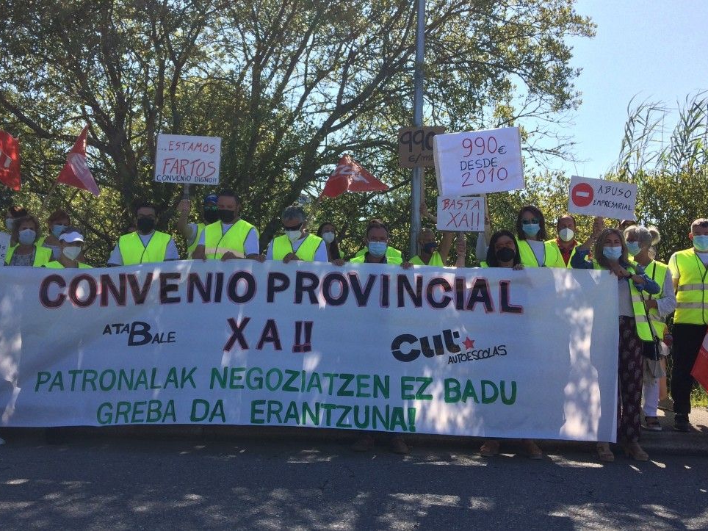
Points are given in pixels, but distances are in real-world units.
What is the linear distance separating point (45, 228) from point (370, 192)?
5843 millimetres

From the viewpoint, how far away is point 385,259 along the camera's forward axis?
302 inches

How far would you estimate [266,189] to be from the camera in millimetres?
12447

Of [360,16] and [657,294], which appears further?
[360,16]

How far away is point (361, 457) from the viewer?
6.59 meters

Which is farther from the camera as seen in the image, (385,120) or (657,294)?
(385,120)

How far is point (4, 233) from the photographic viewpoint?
7.77 m

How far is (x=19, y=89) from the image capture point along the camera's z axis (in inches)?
485

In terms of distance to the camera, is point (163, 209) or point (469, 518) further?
point (163, 209)

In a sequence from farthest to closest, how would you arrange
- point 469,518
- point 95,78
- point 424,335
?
point 95,78, point 424,335, point 469,518

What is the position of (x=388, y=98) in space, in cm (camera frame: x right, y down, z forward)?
(50, -242, 1277)

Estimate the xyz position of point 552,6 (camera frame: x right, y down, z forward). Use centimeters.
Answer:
(312, -406, 1392)

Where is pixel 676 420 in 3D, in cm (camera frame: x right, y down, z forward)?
(270, 130, 746)

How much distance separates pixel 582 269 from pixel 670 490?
75.8 inches

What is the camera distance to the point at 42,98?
1253 centimetres

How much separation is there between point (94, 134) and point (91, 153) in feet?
1.10

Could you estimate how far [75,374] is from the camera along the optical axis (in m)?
7.08

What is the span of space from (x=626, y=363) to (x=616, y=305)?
1.50 feet

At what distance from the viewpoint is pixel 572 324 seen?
22.9 ft

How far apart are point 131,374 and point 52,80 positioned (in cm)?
678

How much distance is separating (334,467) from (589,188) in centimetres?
392

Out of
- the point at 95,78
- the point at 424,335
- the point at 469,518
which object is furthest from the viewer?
the point at 95,78

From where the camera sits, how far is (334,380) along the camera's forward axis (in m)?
6.92
